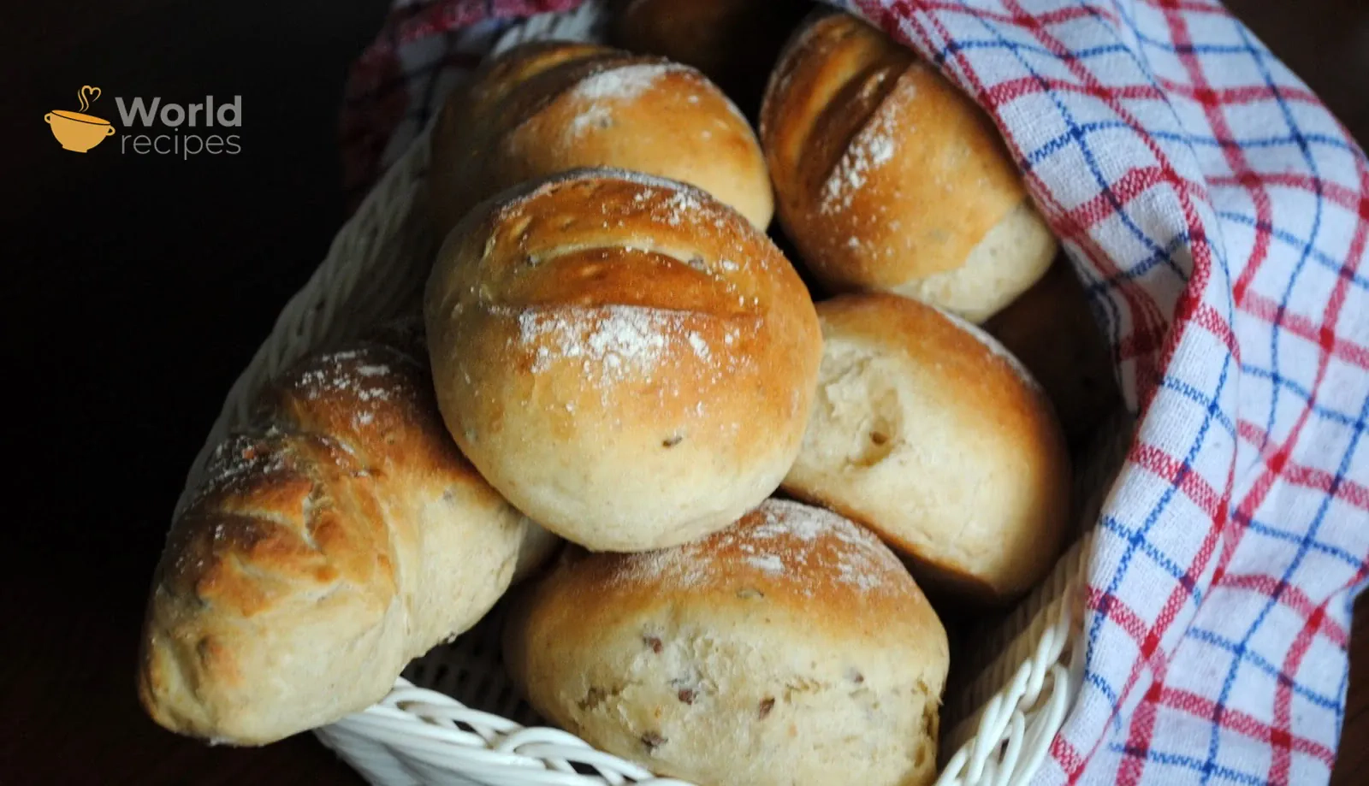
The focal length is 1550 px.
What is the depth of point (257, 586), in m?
0.324
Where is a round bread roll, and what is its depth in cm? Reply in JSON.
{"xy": [622, 357], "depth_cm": 34.3}
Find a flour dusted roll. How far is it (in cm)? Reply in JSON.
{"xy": [323, 552], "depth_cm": 33.2}
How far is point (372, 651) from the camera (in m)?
0.340
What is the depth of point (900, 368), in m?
0.411
